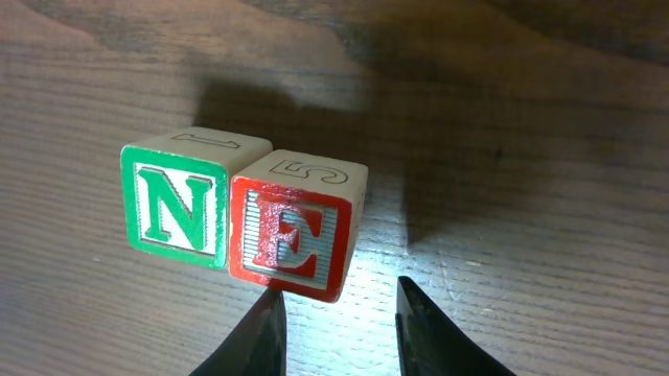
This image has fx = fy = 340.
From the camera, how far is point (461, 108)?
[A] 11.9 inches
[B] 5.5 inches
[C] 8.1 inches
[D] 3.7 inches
[D]
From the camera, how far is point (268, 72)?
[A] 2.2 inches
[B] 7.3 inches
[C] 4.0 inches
[C]
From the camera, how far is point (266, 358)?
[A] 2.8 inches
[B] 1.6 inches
[A]
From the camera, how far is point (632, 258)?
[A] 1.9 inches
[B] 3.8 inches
[B]
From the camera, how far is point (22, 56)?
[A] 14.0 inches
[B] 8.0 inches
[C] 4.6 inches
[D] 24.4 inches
[C]
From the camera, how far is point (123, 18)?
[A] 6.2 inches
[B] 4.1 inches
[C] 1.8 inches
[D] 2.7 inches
[B]
